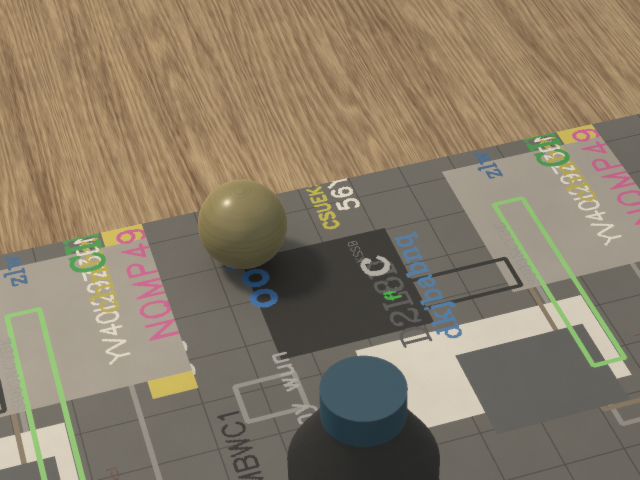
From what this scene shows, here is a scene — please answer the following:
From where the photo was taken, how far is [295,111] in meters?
2.026

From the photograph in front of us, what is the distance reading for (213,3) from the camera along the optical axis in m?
2.223

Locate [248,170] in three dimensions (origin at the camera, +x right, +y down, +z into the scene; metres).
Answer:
(-0.092, -0.090, 1.937)

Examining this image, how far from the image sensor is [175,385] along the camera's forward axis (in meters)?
0.673

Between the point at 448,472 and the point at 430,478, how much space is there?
0.113 meters

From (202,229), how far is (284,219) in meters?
0.039

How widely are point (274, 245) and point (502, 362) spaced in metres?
0.121

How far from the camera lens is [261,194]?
27.84 inches

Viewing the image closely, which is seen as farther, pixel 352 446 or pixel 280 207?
pixel 280 207

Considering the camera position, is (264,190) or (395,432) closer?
(395,432)

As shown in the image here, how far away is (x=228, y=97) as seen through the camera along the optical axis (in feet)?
6.734

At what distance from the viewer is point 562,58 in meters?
2.103

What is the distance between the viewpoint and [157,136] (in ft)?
6.537

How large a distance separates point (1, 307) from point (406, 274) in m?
0.194

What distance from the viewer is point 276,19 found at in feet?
7.182

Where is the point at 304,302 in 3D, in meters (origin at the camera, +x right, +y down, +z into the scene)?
(-0.007, 0.030, 0.711)

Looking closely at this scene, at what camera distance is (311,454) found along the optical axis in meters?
0.520

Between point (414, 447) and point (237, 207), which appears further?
point (237, 207)

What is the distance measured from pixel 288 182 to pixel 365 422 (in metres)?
1.427

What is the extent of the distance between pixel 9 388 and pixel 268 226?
0.458 ft

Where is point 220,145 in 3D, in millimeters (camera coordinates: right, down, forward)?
(-131, -124, 1976)
